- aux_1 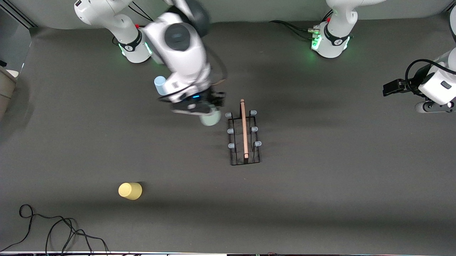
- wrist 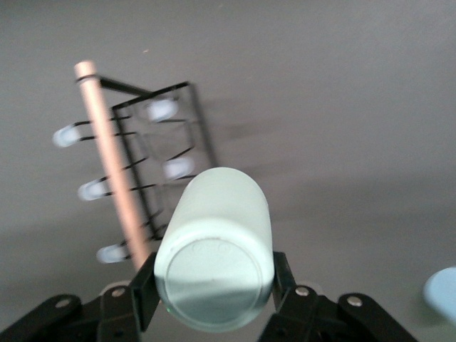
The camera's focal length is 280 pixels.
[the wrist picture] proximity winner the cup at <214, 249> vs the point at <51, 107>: cup at <214, 249>
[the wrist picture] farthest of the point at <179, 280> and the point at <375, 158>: point at <375, 158>
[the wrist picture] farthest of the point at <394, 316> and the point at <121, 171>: point at <394, 316>
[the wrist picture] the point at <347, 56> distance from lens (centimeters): 40.0
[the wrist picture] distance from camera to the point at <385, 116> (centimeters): 41.0
